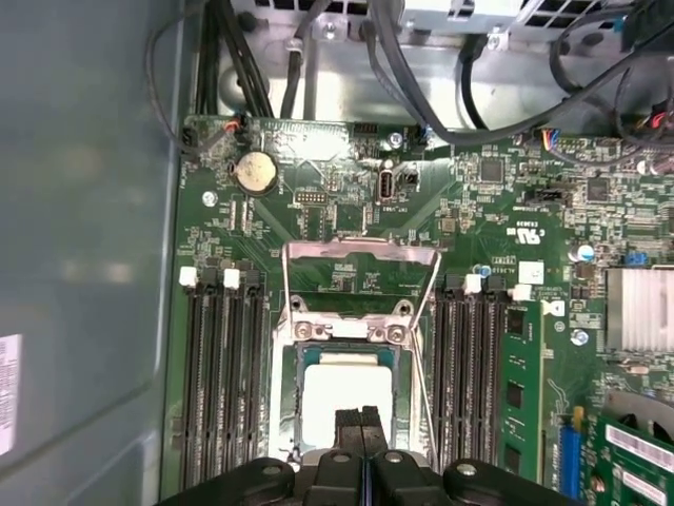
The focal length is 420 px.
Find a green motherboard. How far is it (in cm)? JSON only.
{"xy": [480, 250], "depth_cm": 21.8}
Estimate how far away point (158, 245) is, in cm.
19.8
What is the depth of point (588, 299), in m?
0.217
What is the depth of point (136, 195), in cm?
17.3
